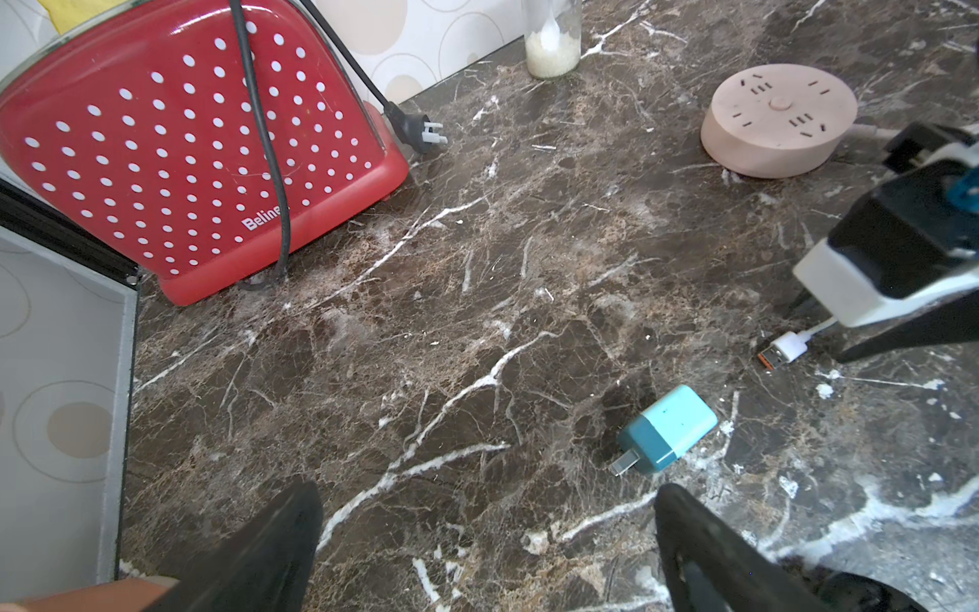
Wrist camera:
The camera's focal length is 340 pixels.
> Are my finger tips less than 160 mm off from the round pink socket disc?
No.
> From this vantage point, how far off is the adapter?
189 mm.
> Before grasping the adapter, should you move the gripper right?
Yes.
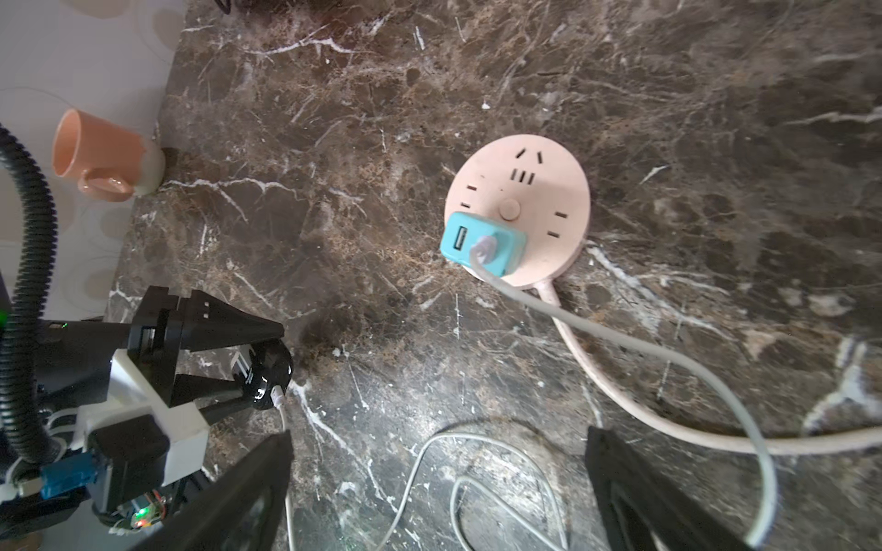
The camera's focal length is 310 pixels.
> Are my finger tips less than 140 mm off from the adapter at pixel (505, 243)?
Yes.
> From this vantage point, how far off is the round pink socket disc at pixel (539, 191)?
207 mm.
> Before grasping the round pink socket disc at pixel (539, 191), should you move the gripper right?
Yes.
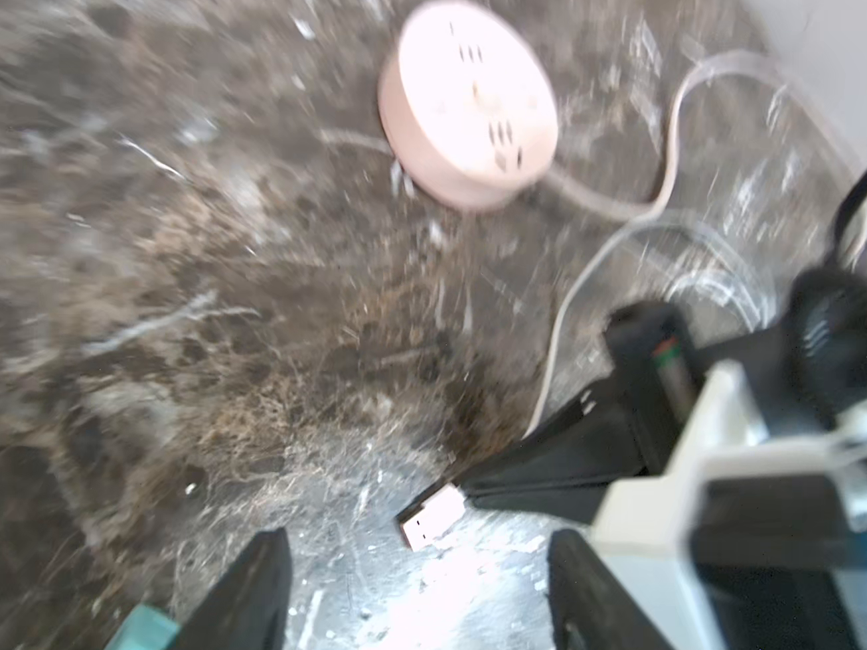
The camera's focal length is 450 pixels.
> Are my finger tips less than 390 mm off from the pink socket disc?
Yes.
